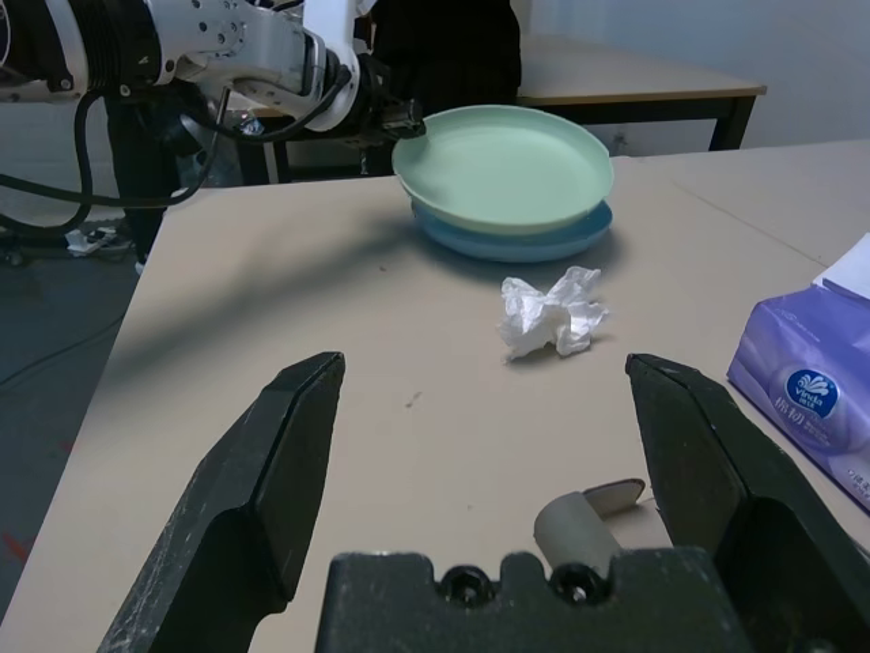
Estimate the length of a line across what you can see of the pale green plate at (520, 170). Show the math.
Actual span: about 18.3 cm
Edges: (393, 161), (612, 178)
Span in the image = sqrt((612 - 393)^2 + (178 - 161)^2) = 220 px
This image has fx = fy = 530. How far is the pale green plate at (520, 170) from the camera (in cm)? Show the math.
Distance = focal length * actual span / span in the image = 530 * 18.3 / 220 = 44.1 cm
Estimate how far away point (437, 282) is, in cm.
41.9
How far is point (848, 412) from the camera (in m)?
0.246
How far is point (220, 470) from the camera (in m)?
0.082
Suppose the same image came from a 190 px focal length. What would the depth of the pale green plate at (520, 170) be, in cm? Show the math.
Distance = focal length * actual span / span in the image = 190 * 18.3 / 220 = 15.8 cm
